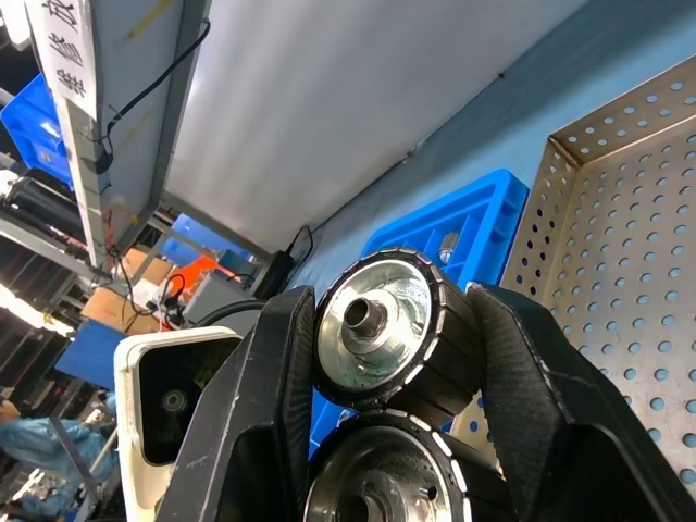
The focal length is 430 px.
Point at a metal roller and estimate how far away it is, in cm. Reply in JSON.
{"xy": [397, 345], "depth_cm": 8.3}
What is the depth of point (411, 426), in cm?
7.2
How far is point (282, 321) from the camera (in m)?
0.078
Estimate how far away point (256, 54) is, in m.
0.708
